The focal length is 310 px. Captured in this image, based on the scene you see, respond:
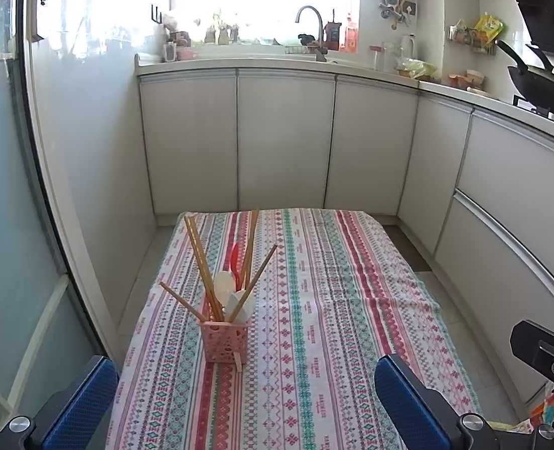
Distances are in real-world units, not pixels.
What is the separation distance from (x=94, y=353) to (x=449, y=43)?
2022 millimetres

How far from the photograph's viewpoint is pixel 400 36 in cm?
155.7

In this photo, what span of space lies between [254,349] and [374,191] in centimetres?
116.6

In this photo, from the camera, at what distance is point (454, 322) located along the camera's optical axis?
99.9 centimetres

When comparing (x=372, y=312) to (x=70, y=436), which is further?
(x=372, y=312)

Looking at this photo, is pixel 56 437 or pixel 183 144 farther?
pixel 183 144

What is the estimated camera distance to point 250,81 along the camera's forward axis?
46.04 inches

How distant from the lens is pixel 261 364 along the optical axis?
1.527ft

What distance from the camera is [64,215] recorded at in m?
0.415

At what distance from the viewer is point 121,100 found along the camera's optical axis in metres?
0.933

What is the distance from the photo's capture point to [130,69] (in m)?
0.996

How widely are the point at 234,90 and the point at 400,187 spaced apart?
90.0 cm

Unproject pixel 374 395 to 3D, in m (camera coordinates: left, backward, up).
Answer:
(-0.162, -0.422, -0.263)

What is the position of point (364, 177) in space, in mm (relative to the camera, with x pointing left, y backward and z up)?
(-414, -1427, 231)

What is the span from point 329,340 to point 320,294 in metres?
0.128

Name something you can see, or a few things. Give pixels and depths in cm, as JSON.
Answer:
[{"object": "light pink holder", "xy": [224, 341], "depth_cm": 43.2}]

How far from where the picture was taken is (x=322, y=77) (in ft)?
3.900

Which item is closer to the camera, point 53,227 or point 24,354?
point 24,354
